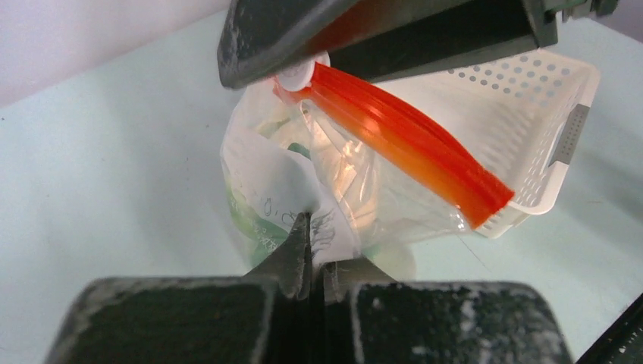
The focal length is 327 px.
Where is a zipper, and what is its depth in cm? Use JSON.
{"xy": [402, 133], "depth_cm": 9.3}
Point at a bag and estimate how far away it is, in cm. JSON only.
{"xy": [258, 174], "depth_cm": 15.3}
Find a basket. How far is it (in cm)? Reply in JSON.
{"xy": [531, 99], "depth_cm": 40.4}
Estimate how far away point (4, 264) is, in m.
0.37
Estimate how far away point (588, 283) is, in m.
0.31
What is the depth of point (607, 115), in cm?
41.0
